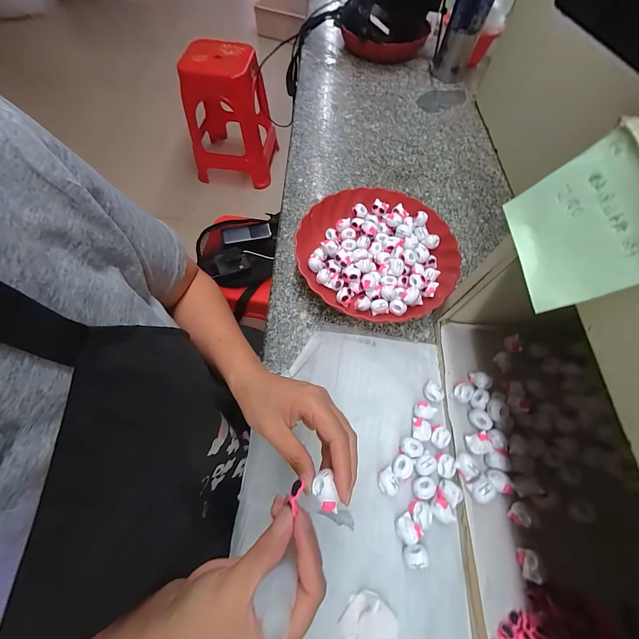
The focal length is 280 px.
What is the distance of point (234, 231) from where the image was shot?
73.3 cm

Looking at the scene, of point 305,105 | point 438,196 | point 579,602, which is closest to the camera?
point 579,602

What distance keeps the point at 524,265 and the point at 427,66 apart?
33.73 inches

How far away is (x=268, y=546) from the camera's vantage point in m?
0.17

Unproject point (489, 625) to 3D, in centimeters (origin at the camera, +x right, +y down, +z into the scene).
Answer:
(16.1, 29.0, 26.1)

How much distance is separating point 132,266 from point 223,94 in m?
1.51

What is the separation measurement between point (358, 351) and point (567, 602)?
0.32m

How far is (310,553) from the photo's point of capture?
173 mm

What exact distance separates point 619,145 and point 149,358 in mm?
335

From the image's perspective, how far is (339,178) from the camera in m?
0.54

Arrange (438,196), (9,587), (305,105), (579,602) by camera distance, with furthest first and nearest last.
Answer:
(305,105) > (438,196) > (579,602) > (9,587)

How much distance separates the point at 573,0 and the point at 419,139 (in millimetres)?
429

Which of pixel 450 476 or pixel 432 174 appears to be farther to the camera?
pixel 432 174

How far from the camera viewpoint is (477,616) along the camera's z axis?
262 millimetres

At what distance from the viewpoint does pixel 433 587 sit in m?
0.28

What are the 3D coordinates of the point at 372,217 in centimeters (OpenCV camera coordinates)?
(8.7, -16.6, 45.0)

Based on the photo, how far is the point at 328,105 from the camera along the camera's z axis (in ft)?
2.17

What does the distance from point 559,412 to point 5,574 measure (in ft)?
1.61

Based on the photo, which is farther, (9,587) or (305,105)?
(305,105)

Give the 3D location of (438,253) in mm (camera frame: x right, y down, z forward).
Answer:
(191, -105, 441)

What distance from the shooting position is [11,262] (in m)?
0.14

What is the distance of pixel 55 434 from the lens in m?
0.15

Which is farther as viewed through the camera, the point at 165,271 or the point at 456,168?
the point at 456,168
